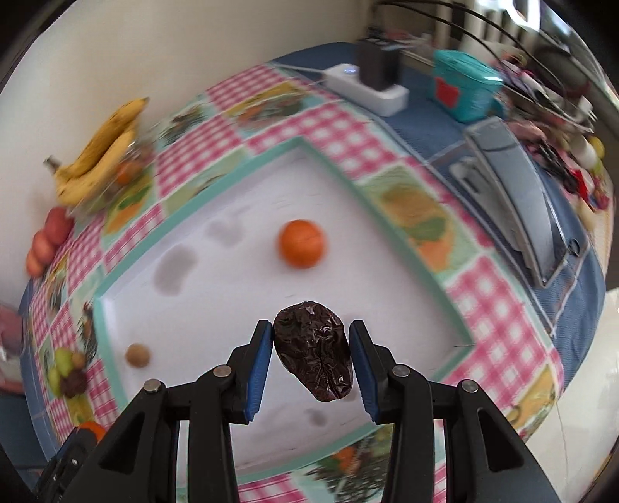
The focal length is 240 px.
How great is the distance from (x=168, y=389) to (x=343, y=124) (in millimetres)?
273

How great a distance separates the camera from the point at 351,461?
0.433ft

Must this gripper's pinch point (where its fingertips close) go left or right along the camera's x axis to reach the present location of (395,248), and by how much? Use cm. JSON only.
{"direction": "right", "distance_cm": 6.3}

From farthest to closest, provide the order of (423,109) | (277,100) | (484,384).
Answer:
(277,100), (423,109), (484,384)

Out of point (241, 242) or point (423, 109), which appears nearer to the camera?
point (241, 242)

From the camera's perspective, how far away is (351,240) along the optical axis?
0.612ft

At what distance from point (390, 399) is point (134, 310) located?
24.9cm

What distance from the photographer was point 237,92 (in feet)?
0.99

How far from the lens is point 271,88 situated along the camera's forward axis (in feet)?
0.94

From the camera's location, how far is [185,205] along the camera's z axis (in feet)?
0.63

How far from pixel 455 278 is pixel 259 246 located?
165 millimetres

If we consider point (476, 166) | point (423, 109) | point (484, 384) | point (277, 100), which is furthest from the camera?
point (277, 100)

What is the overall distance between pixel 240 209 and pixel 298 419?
0.19 m

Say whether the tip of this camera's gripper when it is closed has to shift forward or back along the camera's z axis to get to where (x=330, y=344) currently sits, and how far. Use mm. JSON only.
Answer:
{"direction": "back", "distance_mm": 24}

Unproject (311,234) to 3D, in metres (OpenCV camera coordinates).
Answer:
(0.002, -0.022, 0.163)

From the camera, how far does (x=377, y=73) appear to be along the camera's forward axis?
0.626ft

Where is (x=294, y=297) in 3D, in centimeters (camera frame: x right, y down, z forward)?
(-1.0, 2.4, 17.9)

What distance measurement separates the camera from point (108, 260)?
228 millimetres

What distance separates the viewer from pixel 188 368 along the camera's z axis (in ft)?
0.56

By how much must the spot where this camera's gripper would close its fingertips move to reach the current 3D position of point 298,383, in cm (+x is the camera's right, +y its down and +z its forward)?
(-0.8, 4.8, 2.9)

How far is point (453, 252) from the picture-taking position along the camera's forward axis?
172 mm

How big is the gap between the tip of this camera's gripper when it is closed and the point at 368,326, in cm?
5.5

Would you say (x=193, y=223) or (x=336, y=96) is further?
(x=336, y=96)

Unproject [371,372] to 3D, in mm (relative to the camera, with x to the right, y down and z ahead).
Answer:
(22, 37, 76)

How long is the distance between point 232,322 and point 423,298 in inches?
5.86

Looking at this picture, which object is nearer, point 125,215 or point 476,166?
point 476,166

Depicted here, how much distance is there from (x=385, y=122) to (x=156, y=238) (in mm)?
273
